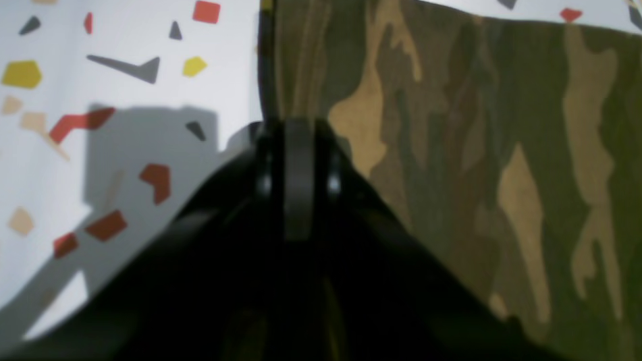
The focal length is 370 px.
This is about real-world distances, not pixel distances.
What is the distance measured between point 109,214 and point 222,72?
0.057m

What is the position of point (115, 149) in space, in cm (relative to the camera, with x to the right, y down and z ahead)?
(-6.3, -1.0, 10.9)

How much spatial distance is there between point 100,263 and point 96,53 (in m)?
0.068

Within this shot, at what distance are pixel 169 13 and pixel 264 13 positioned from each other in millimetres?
33

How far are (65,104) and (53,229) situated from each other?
40 mm

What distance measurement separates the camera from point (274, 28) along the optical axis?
123 mm

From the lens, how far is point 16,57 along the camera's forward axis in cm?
11.0

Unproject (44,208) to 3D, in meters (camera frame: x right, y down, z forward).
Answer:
(-0.081, 0.008, 0.101)

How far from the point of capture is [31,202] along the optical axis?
10.1 centimetres

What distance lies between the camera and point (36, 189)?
102mm

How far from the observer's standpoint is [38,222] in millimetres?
100

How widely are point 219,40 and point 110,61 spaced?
3.6cm

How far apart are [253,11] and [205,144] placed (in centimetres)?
5.1

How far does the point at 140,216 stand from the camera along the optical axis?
0.105 m

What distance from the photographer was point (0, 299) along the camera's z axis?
94 millimetres

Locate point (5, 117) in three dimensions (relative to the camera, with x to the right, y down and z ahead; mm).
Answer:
(-98, -19, 105)

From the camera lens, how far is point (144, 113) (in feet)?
0.368

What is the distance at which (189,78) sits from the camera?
11.7 cm
